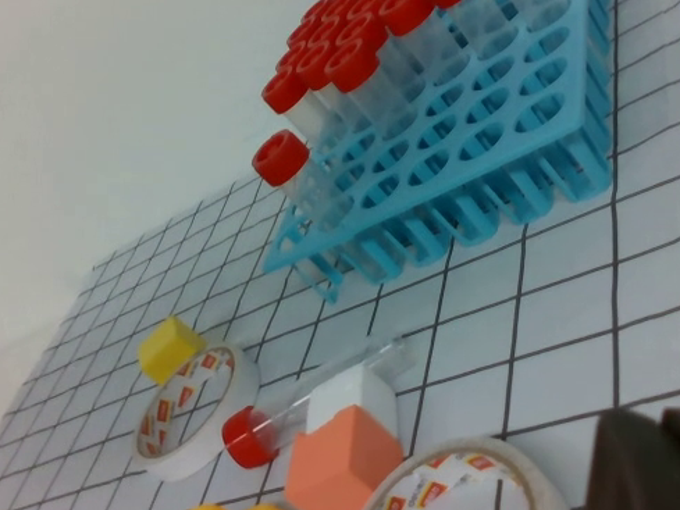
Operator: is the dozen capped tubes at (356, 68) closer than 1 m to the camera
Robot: yes
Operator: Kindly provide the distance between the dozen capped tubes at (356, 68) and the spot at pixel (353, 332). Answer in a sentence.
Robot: My estimate is 0.146 m.
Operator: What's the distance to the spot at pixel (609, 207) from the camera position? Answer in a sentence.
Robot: It's about 0.393 m away.
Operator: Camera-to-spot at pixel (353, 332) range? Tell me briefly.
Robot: Looks like 0.470 m.
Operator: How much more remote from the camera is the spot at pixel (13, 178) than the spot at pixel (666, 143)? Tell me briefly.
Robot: Roughly 0.472 m.
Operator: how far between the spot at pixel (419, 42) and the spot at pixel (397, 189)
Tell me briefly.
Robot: Estimated: 0.094 m.
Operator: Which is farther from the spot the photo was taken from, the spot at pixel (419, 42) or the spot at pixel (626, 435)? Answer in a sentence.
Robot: The spot at pixel (419, 42) is the farther one.
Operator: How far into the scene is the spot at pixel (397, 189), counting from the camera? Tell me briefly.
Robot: Roughly 0.431 m from the viewpoint.
